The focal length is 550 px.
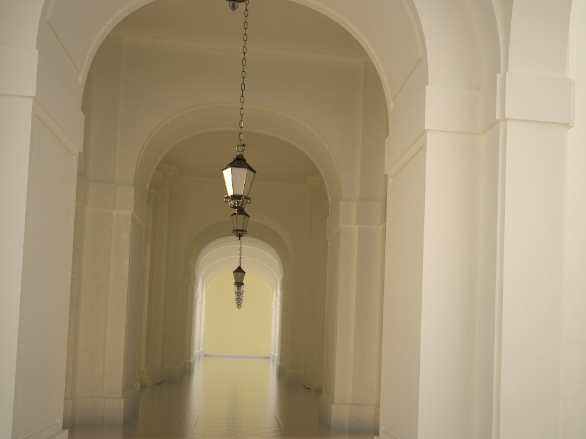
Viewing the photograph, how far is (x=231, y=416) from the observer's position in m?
10.0

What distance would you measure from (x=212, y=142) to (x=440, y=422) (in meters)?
11.4

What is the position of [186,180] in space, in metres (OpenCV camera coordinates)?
(-3.43, -1.22, 18.28)

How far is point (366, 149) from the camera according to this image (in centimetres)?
1007

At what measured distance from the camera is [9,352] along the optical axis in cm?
467

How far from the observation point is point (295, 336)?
17706 mm

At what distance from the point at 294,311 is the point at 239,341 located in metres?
26.8

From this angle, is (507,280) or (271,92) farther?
(271,92)

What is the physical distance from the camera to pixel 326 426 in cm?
924

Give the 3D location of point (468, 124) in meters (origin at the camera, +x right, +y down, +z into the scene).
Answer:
(1.68, -0.89, 5.48)

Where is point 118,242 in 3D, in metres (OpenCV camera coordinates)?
(-2.95, 0.40, 9.41)

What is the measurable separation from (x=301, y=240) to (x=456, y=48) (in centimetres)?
1301

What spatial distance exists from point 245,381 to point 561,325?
14.6m

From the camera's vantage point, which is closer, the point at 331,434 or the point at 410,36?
the point at 410,36

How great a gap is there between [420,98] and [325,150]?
15.9ft

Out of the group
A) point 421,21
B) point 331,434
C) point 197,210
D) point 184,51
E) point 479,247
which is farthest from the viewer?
point 197,210

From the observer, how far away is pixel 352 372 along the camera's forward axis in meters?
9.32

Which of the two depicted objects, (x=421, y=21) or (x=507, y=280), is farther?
(x=421, y=21)

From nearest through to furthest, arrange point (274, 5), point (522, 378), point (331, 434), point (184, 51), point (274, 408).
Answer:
point (522, 378) < point (331, 434) < point (274, 5) < point (184, 51) < point (274, 408)

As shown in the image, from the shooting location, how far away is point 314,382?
15914mm

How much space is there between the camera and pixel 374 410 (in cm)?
901

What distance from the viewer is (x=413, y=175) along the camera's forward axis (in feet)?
18.9

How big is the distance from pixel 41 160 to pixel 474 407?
468cm
